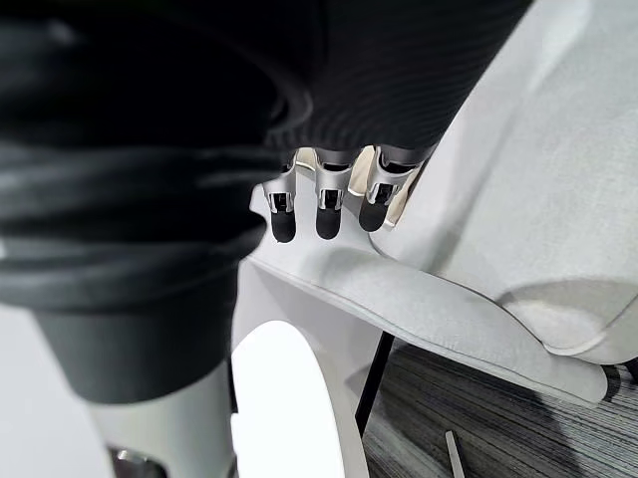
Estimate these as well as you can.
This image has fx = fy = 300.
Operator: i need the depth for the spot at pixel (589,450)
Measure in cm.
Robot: 50.3 centimetres
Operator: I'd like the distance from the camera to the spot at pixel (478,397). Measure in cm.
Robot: 70.2 centimetres
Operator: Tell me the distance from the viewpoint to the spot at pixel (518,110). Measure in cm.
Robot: 37.6 centimetres
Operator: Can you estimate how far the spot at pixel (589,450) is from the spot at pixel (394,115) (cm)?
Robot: 74.1 centimetres
